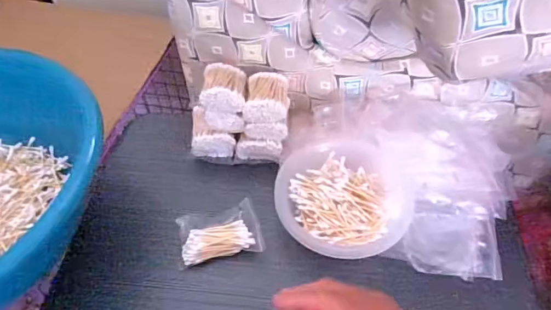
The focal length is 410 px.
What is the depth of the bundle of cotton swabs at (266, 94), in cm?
58.0
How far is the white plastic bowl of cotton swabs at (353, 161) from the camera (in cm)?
54.5
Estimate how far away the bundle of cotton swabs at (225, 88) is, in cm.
58.4
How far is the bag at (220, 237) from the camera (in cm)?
53.6
